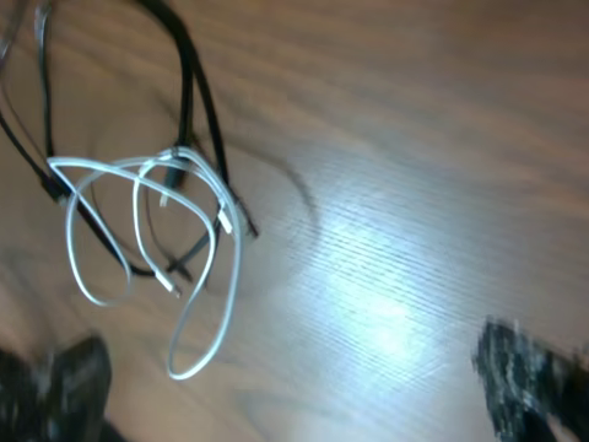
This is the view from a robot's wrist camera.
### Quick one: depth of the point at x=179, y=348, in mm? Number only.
328

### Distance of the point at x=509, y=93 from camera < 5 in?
no

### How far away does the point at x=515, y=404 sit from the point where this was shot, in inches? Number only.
3.2

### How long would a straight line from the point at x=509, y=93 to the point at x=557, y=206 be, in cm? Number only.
5.2

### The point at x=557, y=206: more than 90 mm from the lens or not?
yes

